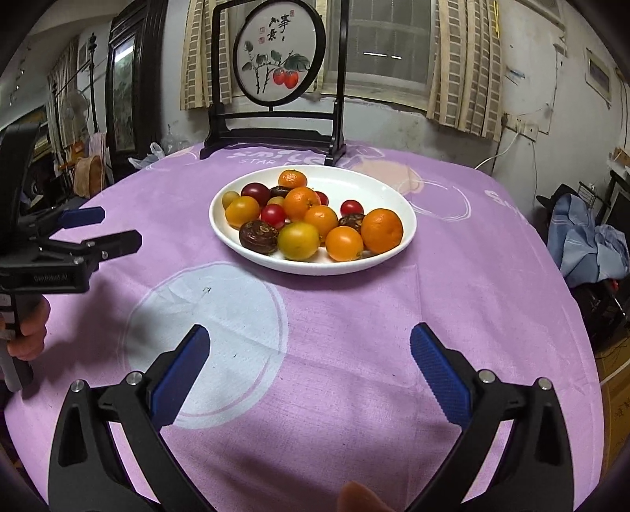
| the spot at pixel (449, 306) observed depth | 20.2 centimeters |
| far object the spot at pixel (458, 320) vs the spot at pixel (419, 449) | The spot at pixel (458, 320) |
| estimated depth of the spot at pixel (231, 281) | 22.8 centimeters |
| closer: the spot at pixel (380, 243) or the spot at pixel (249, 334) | The spot at pixel (249, 334) |
